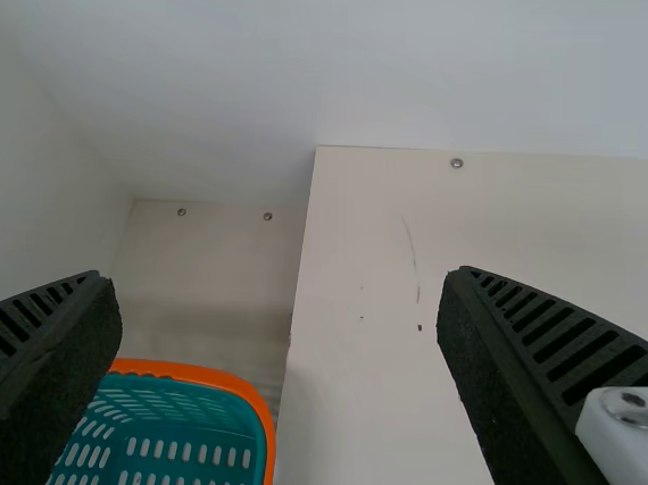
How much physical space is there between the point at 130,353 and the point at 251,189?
29.6cm

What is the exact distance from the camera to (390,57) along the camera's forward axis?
17.14 inches

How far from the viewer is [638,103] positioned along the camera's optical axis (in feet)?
1.490

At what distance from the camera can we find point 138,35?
0.443 meters

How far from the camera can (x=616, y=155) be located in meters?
0.520

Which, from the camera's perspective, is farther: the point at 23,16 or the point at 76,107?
the point at 76,107

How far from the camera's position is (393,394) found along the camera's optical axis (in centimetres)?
42.6

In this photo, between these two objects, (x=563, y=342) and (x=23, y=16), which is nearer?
(x=563, y=342)

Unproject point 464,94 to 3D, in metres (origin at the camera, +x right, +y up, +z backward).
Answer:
(0.147, 0.155, -0.467)

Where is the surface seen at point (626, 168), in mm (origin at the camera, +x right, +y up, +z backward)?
(355, 87, -526)

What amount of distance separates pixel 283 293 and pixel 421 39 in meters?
0.385

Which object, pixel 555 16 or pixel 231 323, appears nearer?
pixel 555 16

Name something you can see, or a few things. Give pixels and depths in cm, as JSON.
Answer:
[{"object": "teal basket", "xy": [163, 432], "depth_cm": 54.0}]

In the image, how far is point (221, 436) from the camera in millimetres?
544

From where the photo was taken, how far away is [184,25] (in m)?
0.427

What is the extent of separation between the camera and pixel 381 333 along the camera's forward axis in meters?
0.455

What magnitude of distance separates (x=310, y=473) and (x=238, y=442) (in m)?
0.177

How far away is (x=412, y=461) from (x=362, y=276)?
186 millimetres
